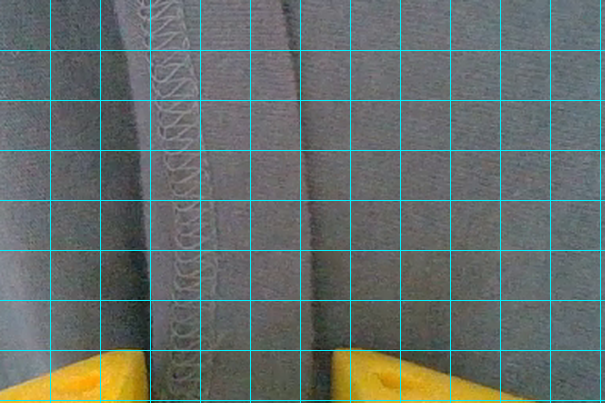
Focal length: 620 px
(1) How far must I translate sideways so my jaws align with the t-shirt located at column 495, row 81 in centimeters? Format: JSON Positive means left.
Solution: {"left_cm": -3.3}
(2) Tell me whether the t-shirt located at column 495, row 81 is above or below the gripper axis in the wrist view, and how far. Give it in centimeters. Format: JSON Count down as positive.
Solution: {"down_cm": -4.5}
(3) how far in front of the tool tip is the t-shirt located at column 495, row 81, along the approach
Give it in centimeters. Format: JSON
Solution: {"estimate_cm": 0.8}
